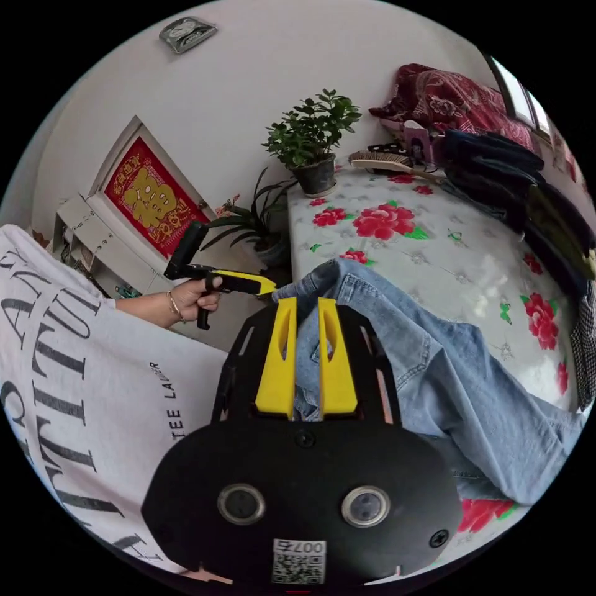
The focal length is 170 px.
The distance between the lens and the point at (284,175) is 97.7 cm.
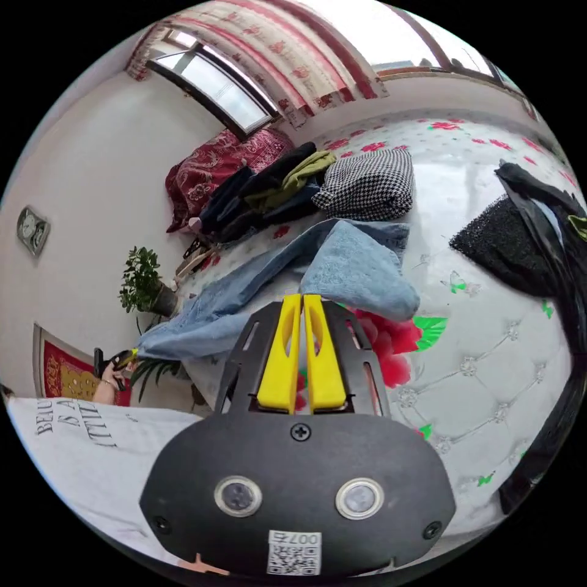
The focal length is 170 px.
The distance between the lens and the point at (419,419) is 18.8 cm.
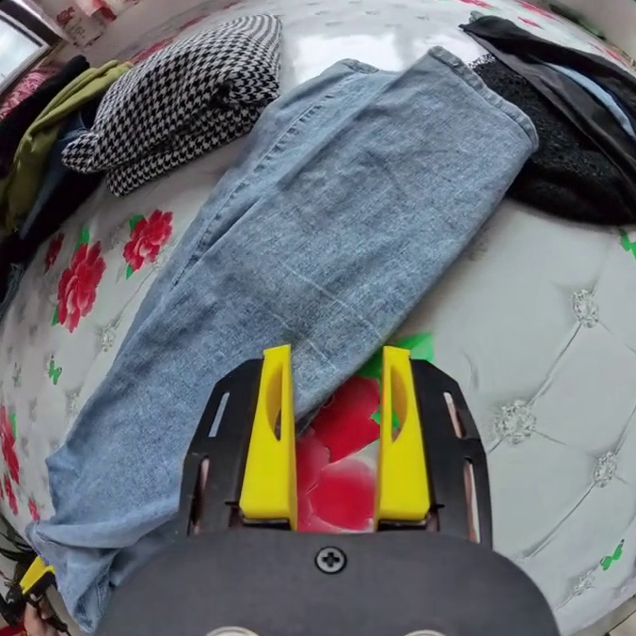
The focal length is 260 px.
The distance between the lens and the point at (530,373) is 15.2 cm.
